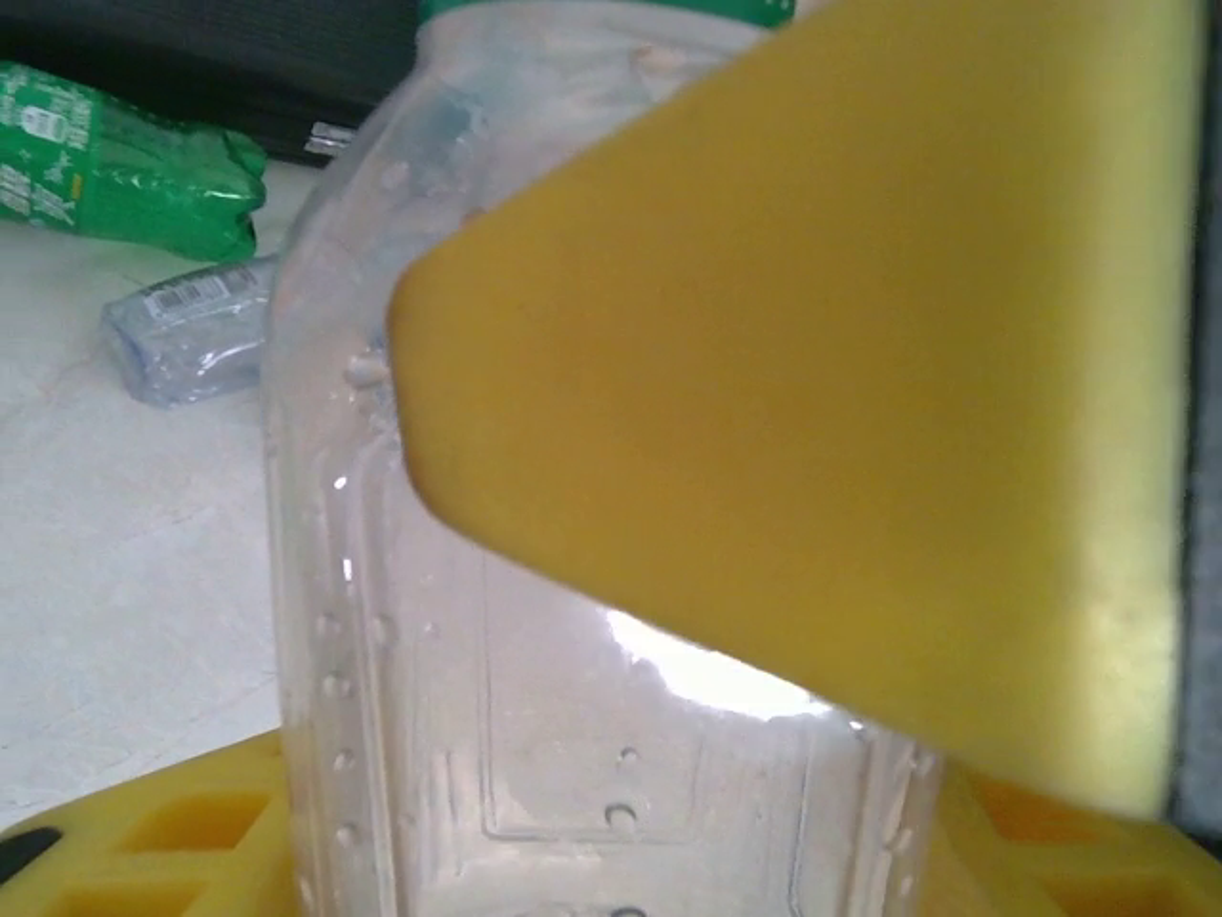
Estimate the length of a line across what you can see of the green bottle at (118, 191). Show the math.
Real size ≈ 5.6 cm
Opposite edges: (108, 239), (138, 109)
Size in the image = √((138 − 108)² + (239 − 109)²) = 133 px
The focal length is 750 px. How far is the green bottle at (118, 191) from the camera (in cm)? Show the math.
Depth = focal length × real size / size in the image = 750 × 5.6 / 133 = 31.6 cm
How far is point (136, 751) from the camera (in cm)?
29.3
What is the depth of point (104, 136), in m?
0.297
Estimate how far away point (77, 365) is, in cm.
32.0
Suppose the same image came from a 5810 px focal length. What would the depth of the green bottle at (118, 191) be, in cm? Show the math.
Depth = focal length × real size / size in the image = 5810 × 5.6 / 133 = 244.6 cm
